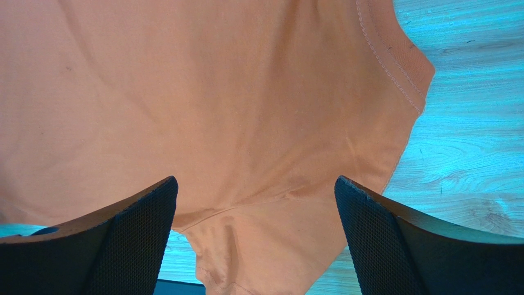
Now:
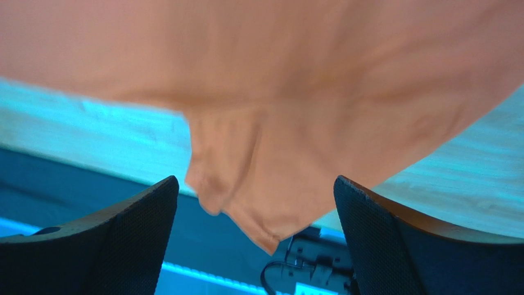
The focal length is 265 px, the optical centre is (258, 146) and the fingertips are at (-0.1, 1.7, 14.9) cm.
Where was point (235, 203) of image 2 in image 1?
[238, 287]
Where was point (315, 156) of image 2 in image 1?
[281, 240]
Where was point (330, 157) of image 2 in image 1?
[293, 239]
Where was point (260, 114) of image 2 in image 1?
[227, 218]
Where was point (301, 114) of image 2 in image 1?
[253, 212]
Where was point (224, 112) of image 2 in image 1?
[202, 222]
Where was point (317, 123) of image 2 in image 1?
[269, 217]
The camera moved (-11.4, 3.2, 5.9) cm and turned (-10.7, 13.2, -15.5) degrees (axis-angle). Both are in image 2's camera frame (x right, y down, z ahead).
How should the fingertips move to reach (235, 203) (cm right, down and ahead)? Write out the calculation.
Match in image 1: (238, 287)
Lens distortion: small
With the camera's turn undone = (238, 287) rotated by (10.7, -13.2, 15.5) degrees = (148, 217)
Disparity in x = 148 - 235 = -87 px
Pixels from centre = 148 - 258 = -110 px
Depth = (focal length · move right - pixels from centre · move ahead) / disparity = (265 · (-11.4) - (-110) · 5.9) / (-87) = (-3021 - (-649)) / (-87) = -2372 / (-87) = 27.3 cm
Right of the camera = (x - centre x) · depth / focal length = (235 - 258) · 27.3 / 265 = -2.4 cm
Down from the camera = (y - centre y) · depth / focal length = (203 - 146) · 27.3 / 265 = 5.9 cm
Offset = (right, down, depth) - fingertips = (-2.4, 5.9, 27.3) - (-0.1, 1.7, 14.9) = (-2.3, 4.2, 12.4) cm
Between the fingers? no
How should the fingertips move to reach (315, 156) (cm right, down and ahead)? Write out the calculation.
Match in image 1: (281, 240)
Lens distortion: small
With the camera's turn undone = (281, 240) rotated by (10.7, -13.2, 15.5) degrees = (202, 183)
Disparity in x = 202 - 315 = -113 px
Pixels from centre = 202 - 258 = -56 px
Depth = (focal length · move right - pixels from centre · move ahead) / disparity = (265 · (-11.4) - (-56) · 5.9) / (-113) = (-3021 - (-330.4)) / (-113) = -2690.6 / (-113) = 23.8 cm
Right of the camera = (x - centre x) · depth / focal length = (315 - 258) · 23.8 / 265 = 5.1 cm
Down from the camera = (y - centre y) · depth / focal length = (156 - 146) · 23.8 / 265 = 0.9 cm
Offset = (right, down, depth) - fingertips = (5.1, 0.9, 23.8) - (-0.1, 1.7, 14.9) = (5.2, -0.8, 8.9) cm
Between the fingers? no
